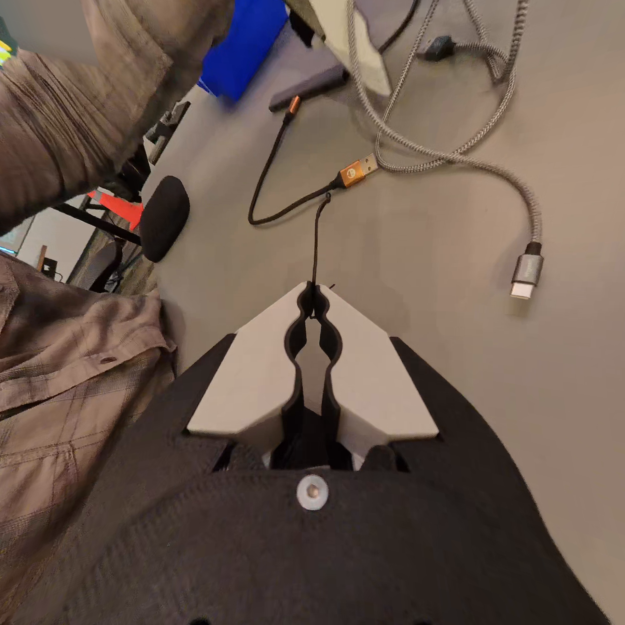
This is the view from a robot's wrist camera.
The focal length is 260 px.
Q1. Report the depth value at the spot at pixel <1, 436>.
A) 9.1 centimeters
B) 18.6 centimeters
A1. B)

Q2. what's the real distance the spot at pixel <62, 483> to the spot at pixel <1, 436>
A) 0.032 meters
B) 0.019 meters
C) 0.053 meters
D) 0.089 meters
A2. C)

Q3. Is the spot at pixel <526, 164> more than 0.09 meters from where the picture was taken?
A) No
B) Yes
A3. B)

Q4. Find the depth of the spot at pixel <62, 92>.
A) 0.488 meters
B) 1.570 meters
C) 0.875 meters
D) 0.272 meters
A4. D)

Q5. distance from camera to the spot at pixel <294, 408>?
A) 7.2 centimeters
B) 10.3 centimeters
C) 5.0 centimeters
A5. A)

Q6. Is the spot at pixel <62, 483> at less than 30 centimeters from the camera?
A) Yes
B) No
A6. A)

